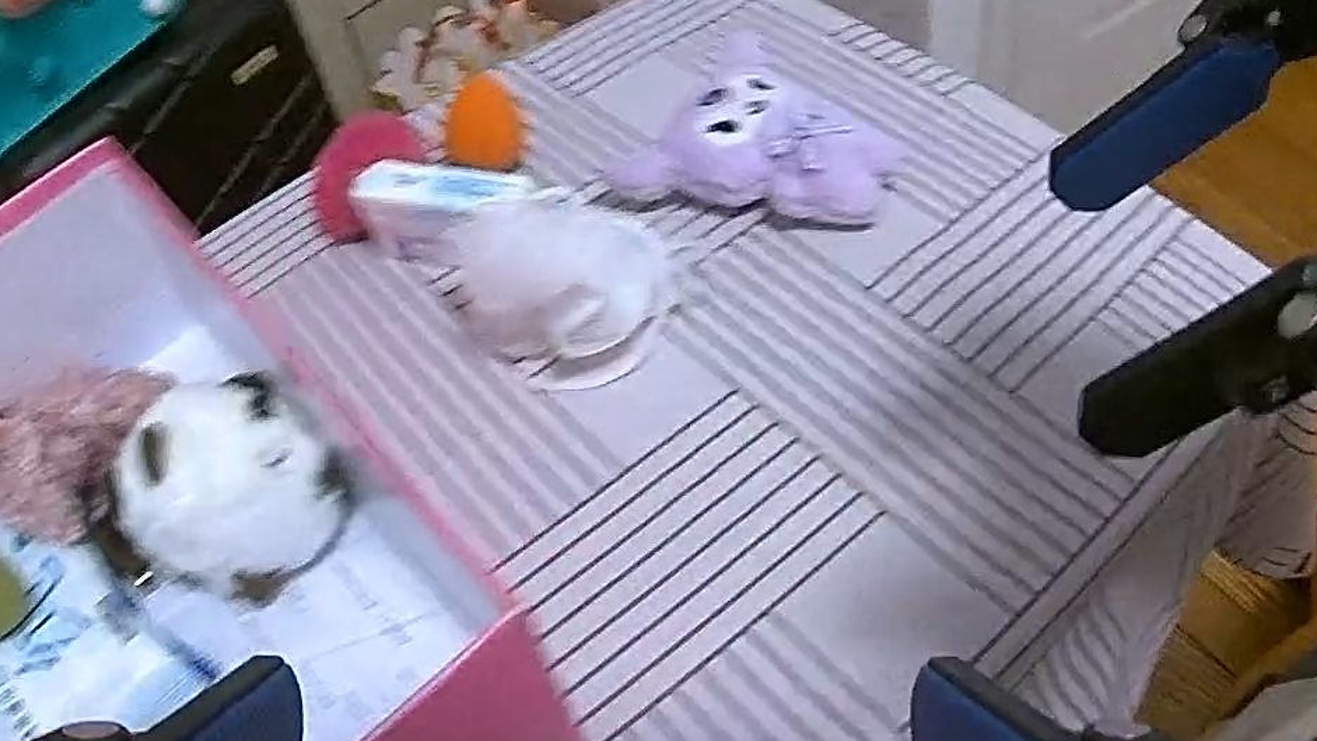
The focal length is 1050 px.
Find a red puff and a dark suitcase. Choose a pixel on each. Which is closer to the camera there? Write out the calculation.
Red puff: pixel (350, 168), depth ≈ 44.0 cm
Dark suitcase: pixel (242, 102), depth ≈ 92.7 cm
Comparison: 44.0 < 92.7
Closer to the camera: red puff
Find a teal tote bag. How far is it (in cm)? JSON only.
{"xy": [4, 18], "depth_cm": 73.4}
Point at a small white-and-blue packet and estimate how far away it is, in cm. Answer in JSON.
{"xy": [438, 208], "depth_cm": 40.8}
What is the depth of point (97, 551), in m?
0.354
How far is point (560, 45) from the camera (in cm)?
53.0
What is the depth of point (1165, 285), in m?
0.375
